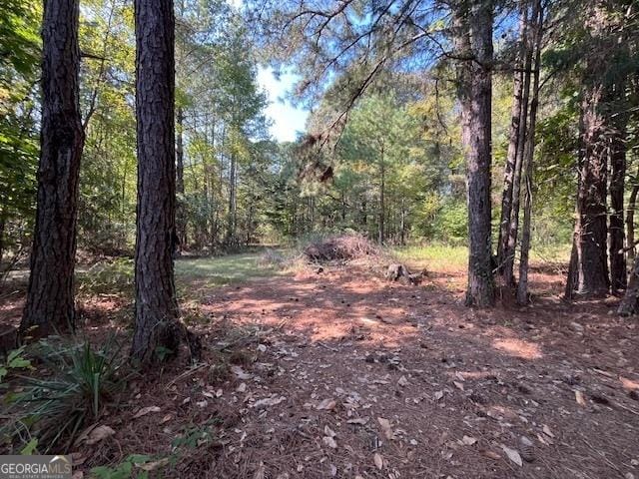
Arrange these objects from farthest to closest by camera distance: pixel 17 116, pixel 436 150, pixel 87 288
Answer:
1. pixel 436 150
2. pixel 87 288
3. pixel 17 116

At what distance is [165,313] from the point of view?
7.01 ft

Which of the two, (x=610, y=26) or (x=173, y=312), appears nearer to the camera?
(x=173, y=312)

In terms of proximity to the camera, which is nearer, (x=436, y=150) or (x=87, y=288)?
(x=87, y=288)

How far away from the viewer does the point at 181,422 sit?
1689mm

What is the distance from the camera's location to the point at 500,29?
380 centimetres

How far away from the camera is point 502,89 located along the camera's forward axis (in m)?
5.75

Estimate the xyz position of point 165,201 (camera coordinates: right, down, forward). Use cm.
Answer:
(-107, -27, 209)

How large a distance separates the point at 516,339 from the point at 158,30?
162 inches

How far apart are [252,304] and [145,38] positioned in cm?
318

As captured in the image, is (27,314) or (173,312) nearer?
(173,312)

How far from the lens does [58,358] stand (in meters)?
2.17

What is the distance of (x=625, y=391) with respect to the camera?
7.25ft

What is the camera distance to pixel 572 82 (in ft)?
12.8

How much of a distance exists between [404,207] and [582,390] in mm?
16077

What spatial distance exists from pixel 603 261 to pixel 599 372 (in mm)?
2739

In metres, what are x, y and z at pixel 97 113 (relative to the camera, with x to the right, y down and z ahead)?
(-4.82, -2.74, 6.52)

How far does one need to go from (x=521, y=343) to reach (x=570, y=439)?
1.45 m

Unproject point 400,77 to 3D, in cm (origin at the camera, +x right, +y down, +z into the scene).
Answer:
(141, -281, 521)

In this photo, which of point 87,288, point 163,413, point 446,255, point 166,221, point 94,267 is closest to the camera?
point 163,413

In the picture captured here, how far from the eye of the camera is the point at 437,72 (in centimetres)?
434

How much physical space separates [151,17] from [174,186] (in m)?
1.13

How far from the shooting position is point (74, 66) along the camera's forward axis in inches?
107
